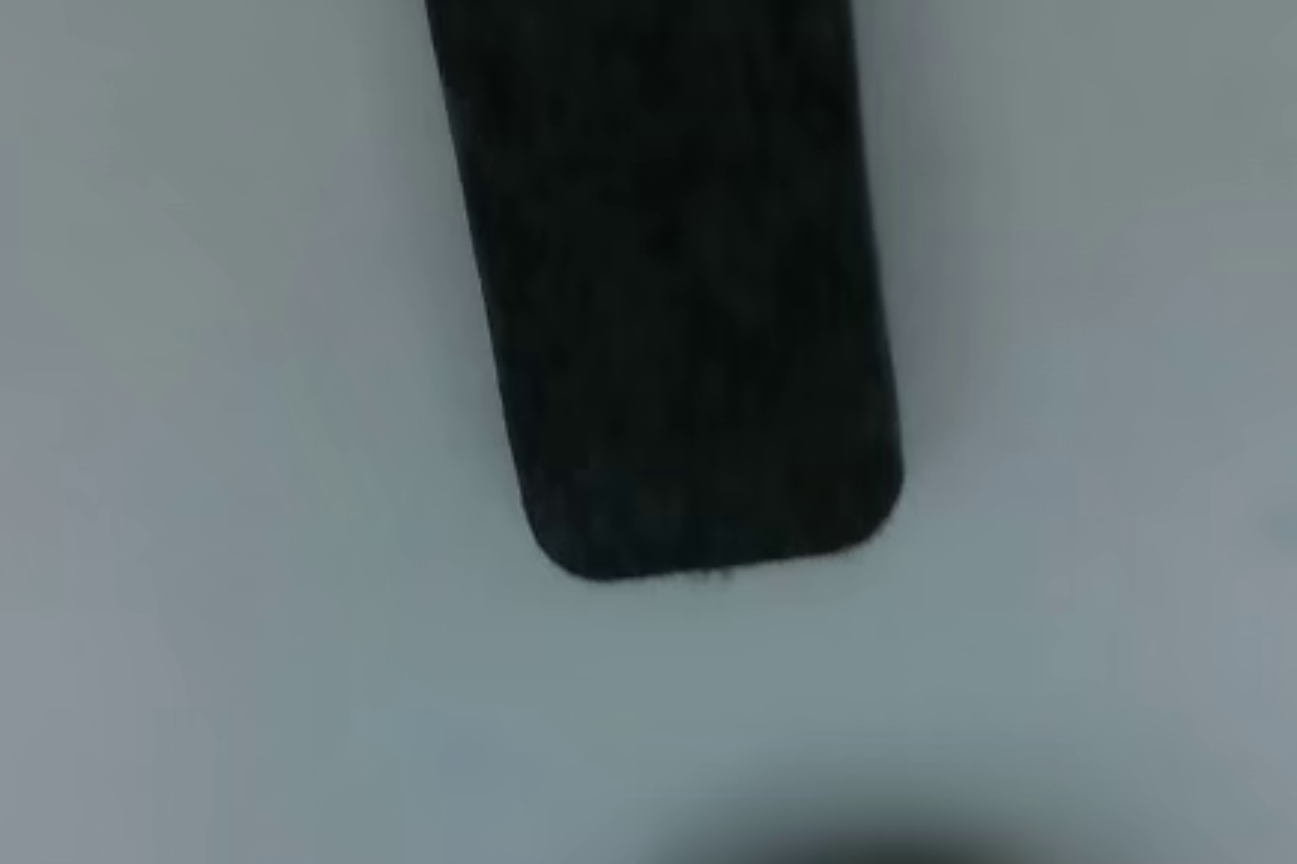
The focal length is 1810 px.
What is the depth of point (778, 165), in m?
0.231
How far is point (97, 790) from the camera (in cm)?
28.4
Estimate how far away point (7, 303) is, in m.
0.256
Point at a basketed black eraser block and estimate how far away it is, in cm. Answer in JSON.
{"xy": [652, 94], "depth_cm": 22.9}
